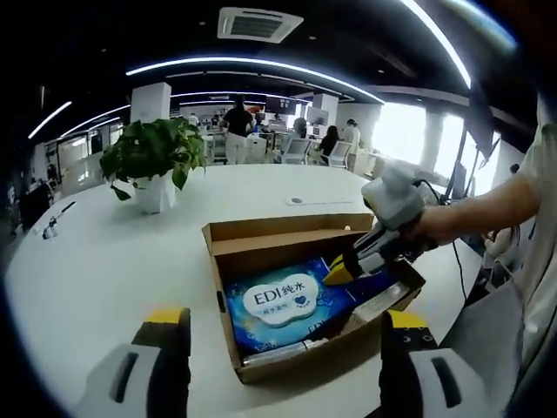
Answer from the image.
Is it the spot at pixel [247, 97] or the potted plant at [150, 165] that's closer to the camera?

the potted plant at [150, 165]

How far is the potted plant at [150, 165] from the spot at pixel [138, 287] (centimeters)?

30.3cm

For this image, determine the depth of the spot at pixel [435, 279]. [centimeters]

35.4cm

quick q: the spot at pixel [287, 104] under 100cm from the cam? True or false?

false

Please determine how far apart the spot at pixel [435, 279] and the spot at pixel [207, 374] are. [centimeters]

53.4cm

